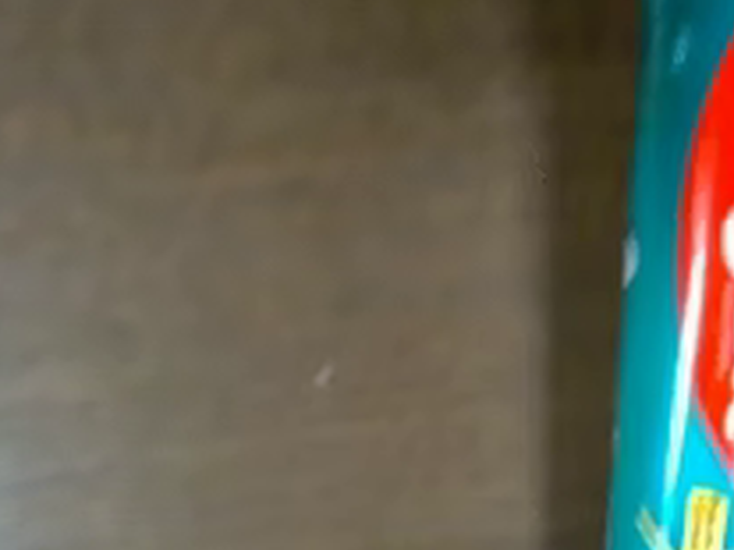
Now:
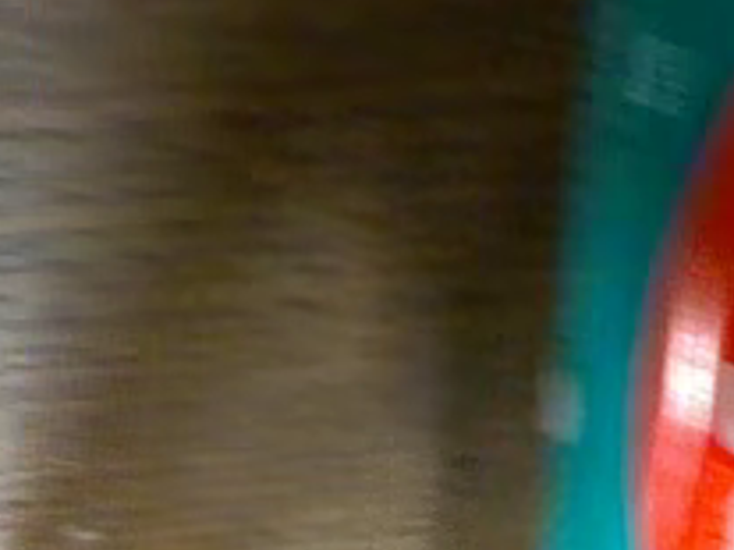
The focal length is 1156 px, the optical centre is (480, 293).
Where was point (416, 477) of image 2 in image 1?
[538, 337]
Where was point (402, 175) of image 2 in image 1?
[531, 134]
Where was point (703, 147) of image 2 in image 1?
[708, 90]
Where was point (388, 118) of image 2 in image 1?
[523, 98]
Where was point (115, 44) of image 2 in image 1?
[364, 57]
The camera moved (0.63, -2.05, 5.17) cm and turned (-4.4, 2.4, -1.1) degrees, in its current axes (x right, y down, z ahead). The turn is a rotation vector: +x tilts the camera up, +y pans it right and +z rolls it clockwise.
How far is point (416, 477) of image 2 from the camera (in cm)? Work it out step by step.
Same point in image 1: (538, 337)
Lens distortion: small
Without the rotation = (538, 337) rotated by (4.4, -2.4, 1.1) degrees = (490, 249)
Shift in y = 249 − 477 = -228 px
Pixels from centre = 249 − 293 = -44 px
Depth = (focal length × move down − pixels from centre × move ahead) / shift = (1156 × (-2.05) − (-44) × 5.17) / (-228) = (-2369.8 − (-227.48)) / (-228) = -2142.32 / (-228) = 9.4 cm
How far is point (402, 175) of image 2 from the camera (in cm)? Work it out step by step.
Same point in image 1: (531, 134)
Lens distortion: small
Without the rotation = (531, 134) rotated by (4.4, -2.4, 1.1) degrees = (487, 43)
Shift in y = 43 − 175 = -132 px
Pixels from centre = 43 − 293 = -250 px
Depth = (focal length × move down − pixels from centre × move ahead) / shift = (1156 × (-2.05) − (-250) × 5.17) / (-132) = (-2369.8 − (-1292.5)) / (-132) = -1077.3 / (-132) = 8.2 cm
